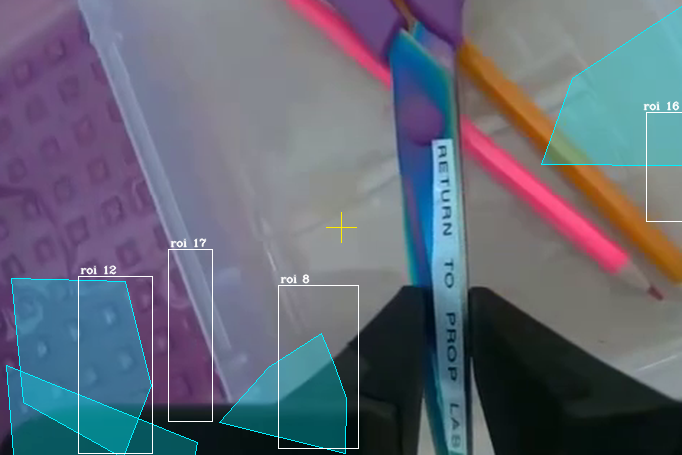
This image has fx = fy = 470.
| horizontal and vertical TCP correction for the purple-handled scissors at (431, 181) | 0.4 cm to the left, 2.8 cm up |
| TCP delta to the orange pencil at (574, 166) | 3.9 cm to the right, 2.6 cm up, 3.8 cm forward |
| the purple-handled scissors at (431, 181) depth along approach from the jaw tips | 1.0 cm |
